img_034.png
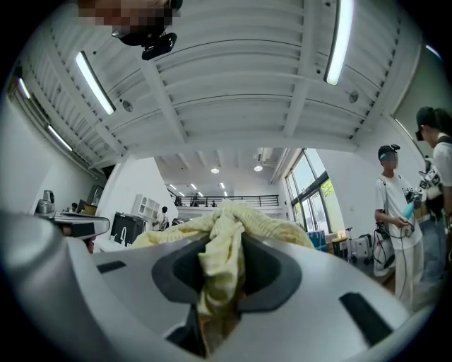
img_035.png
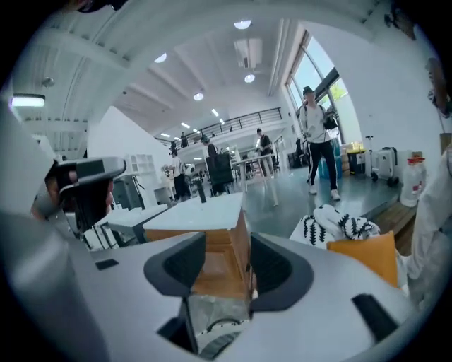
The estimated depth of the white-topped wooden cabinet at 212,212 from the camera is 0.59m.
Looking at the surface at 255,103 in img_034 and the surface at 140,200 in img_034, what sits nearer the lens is the surface at 255,103 in img_034.
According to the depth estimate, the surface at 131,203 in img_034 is 2.69m from the camera.
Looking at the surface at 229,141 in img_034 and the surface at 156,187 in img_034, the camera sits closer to the surface at 229,141 in img_034.
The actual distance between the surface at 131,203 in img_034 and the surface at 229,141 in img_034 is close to 3.57m.
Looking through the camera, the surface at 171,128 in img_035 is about 6.87m away.
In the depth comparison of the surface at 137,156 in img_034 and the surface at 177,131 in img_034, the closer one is the surface at 177,131 in img_034.
